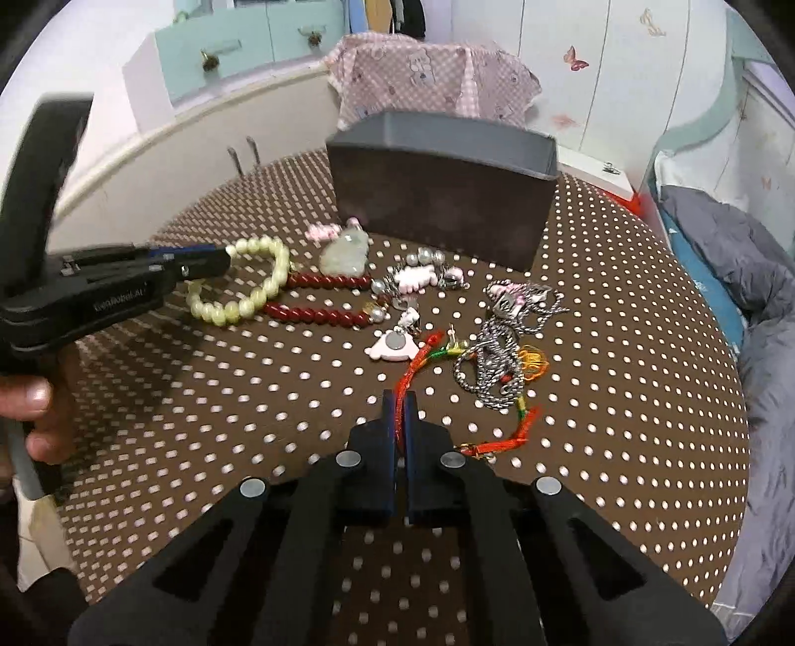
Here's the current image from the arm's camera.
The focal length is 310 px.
How far does the white charm at [393, 346] lie from the point of view of this shot? Reply in plain English.
It's roughly 14.5 cm from the lens.
the white charm at [393, 346] how wide
Reply in plain English.
1.9 cm, roughly.
